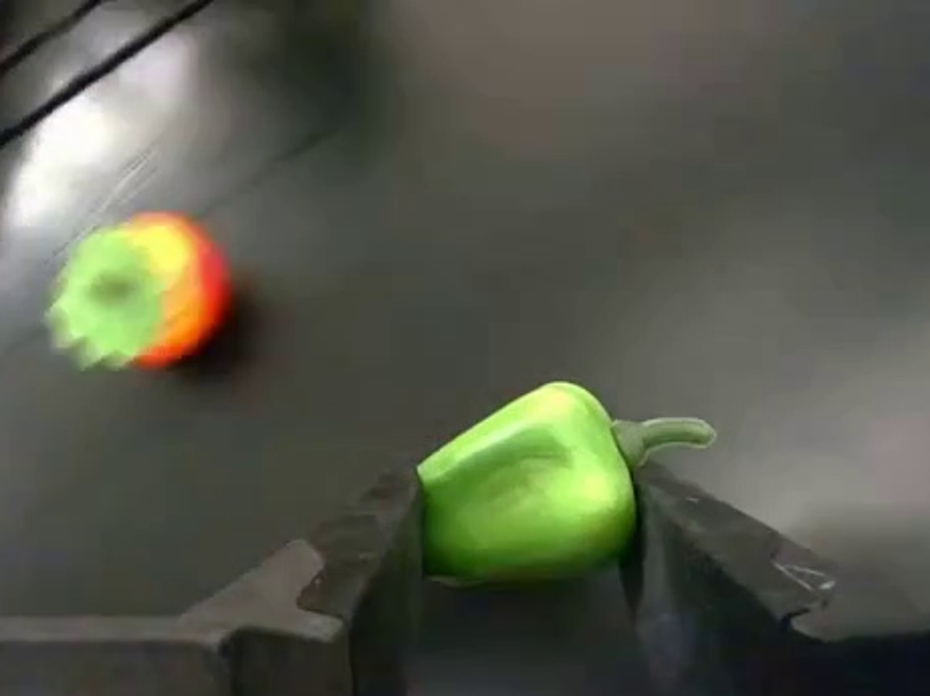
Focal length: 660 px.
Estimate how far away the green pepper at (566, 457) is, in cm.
9.5
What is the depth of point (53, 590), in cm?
15.2
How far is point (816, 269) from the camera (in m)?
0.14
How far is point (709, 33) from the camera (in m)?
0.16
